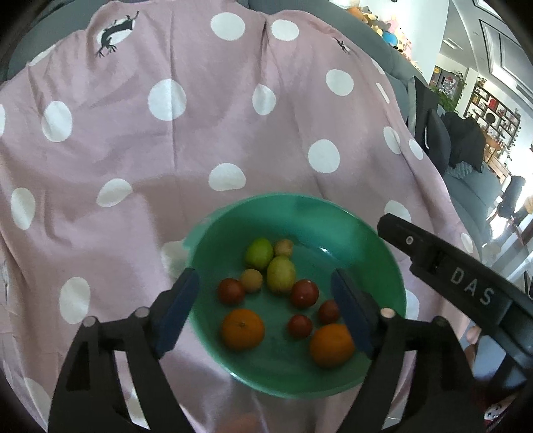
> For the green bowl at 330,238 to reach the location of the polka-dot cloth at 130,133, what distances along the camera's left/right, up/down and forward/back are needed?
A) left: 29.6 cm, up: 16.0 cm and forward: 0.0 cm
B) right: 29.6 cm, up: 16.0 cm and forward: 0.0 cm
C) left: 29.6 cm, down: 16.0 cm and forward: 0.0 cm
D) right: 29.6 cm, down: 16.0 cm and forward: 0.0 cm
A) left: 29.6 cm, up: 16.0 cm and forward: 0.0 cm
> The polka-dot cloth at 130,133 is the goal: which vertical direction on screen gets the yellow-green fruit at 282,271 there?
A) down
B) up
B) up
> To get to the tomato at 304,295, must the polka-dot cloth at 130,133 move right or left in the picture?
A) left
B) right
B) right
